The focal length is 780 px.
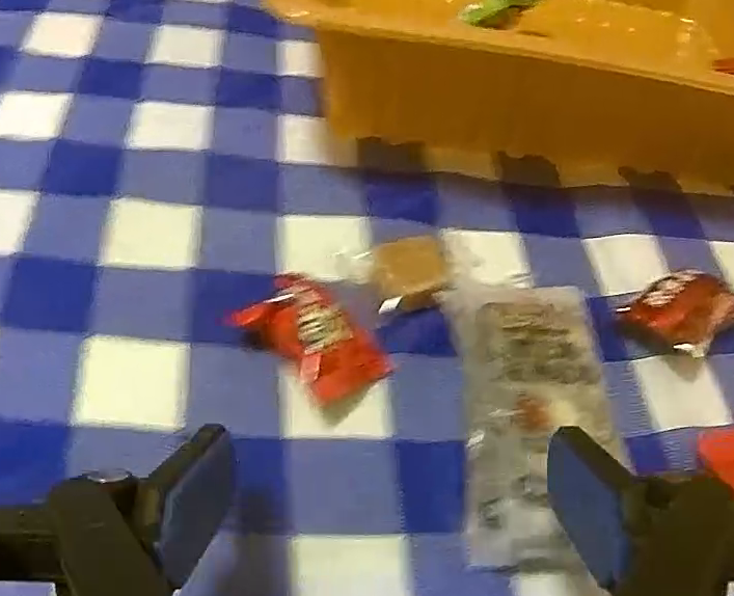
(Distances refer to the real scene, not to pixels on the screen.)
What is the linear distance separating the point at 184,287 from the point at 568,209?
146mm

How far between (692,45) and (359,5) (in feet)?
0.63

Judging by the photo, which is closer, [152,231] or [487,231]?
[152,231]

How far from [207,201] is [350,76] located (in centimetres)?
6.5

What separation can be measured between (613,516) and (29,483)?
138mm

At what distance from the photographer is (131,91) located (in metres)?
0.28

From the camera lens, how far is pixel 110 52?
296mm

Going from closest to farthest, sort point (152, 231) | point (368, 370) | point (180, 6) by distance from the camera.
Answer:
1. point (368, 370)
2. point (152, 231)
3. point (180, 6)

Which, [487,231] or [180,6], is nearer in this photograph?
[487,231]

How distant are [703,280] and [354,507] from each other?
14.3 centimetres

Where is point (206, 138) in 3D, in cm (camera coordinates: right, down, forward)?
(-5.9, -5.7, 27.3)

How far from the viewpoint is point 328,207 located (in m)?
0.26

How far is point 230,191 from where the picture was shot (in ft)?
0.84

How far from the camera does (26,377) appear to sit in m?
0.19

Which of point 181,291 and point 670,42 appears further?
point 670,42

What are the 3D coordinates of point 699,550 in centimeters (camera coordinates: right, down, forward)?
(3.7, 2.9, 7.9)

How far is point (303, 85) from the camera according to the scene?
30.5 cm

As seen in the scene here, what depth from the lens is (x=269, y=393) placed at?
208 mm

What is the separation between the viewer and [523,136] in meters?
0.29

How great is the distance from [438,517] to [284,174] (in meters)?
0.13

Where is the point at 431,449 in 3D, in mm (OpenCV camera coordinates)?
(17, 40, 205)

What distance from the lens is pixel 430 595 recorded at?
6.94 inches

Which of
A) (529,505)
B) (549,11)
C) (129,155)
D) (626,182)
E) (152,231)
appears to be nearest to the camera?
(529,505)
